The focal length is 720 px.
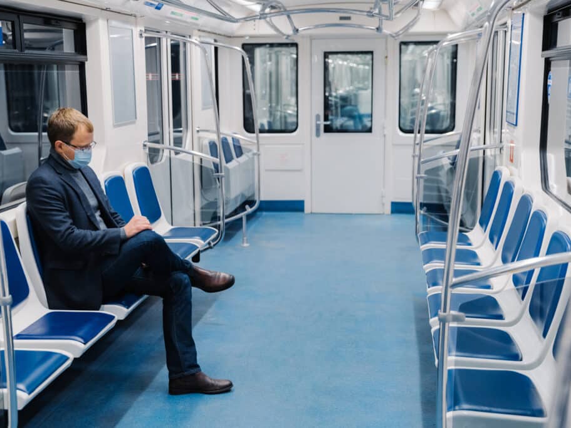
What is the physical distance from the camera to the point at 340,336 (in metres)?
4.40

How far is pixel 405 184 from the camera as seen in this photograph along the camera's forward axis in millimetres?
8376

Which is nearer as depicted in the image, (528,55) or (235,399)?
(235,399)

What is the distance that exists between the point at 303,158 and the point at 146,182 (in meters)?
3.49

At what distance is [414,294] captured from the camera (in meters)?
5.23

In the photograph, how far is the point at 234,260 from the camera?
20.5ft

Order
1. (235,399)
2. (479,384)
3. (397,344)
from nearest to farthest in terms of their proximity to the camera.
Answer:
(479,384) → (235,399) → (397,344)

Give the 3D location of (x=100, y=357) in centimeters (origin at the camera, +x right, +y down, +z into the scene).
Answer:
(-104, 81, 403)

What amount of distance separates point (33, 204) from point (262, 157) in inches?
205

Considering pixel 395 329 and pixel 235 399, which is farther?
pixel 395 329

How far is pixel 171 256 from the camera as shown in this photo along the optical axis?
12.1 ft

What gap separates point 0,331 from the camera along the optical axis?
2.47 m

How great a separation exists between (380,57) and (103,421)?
595 cm

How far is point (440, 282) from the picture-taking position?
3.94 meters

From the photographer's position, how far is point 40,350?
3021mm

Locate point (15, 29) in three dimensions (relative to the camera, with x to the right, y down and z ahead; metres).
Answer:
(-1.53, -1.04, 4.07)

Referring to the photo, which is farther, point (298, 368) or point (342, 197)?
point (342, 197)

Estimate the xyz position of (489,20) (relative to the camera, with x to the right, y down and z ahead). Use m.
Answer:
(0.59, -0.56, 2.09)

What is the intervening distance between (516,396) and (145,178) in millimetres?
3646

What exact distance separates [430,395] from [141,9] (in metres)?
3.50

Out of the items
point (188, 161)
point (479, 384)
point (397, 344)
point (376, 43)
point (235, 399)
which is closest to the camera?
point (479, 384)

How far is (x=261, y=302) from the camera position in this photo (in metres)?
5.07

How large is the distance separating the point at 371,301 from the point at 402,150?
3.58 m
